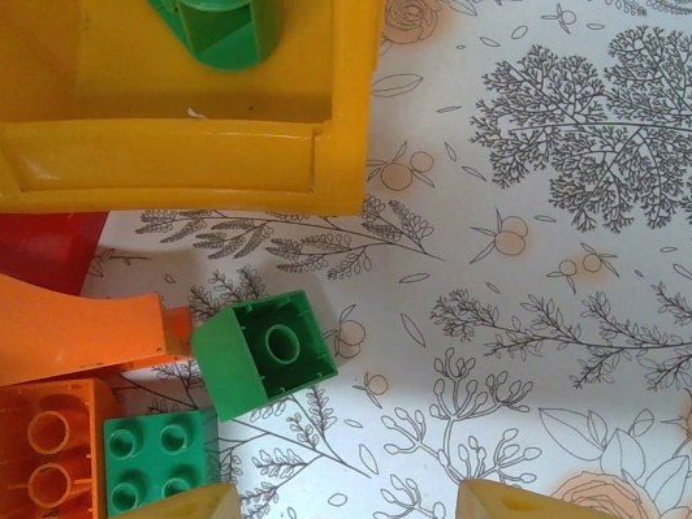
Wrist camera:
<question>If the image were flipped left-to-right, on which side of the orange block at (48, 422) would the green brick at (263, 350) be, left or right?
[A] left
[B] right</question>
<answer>[A]</answer>
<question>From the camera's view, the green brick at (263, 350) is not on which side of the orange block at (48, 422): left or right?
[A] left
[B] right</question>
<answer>[A]</answer>
